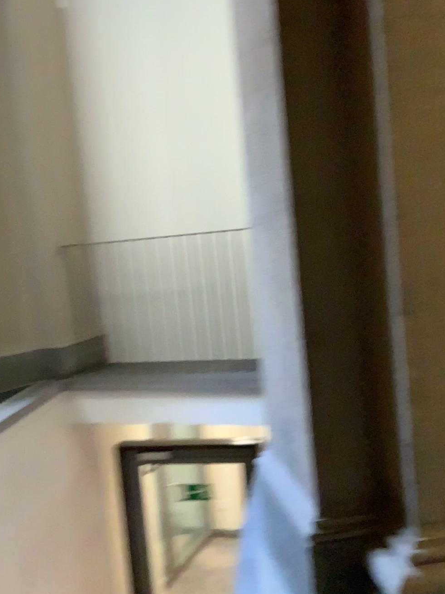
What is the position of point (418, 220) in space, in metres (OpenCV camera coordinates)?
(0.44, -0.17, 1.64)

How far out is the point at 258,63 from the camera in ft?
6.03

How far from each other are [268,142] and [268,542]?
1.14 m

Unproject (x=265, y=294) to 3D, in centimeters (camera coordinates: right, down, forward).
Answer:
(12, -1, 205)

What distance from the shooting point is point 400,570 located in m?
1.64

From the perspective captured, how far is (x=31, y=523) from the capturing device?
4757 mm

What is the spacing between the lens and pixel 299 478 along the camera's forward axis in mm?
1896

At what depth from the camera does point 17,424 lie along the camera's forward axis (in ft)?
15.0

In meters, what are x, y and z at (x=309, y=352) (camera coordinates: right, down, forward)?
(0.21, 0.14, 1.79)

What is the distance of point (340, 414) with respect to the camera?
1.84 m

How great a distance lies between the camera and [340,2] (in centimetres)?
173

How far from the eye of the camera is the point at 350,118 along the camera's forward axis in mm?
1758

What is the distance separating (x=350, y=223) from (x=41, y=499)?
381cm

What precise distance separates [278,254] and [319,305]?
0.18 meters

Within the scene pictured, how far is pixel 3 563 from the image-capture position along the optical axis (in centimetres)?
434
